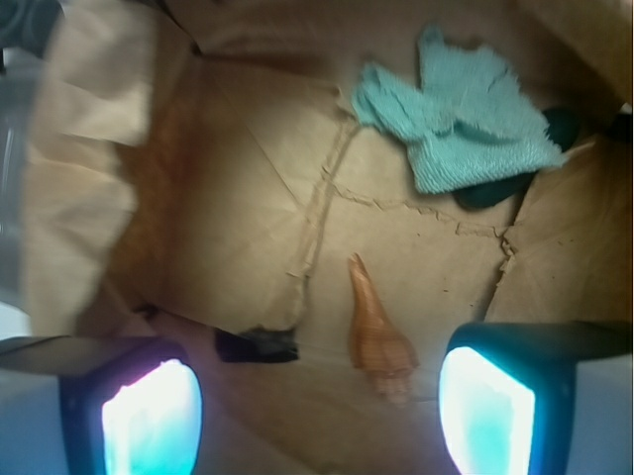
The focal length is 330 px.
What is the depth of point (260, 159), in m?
0.19
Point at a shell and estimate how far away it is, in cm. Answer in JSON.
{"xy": [381, 351], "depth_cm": 16.8}
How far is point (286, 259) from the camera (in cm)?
19.1
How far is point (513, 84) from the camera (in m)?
0.15
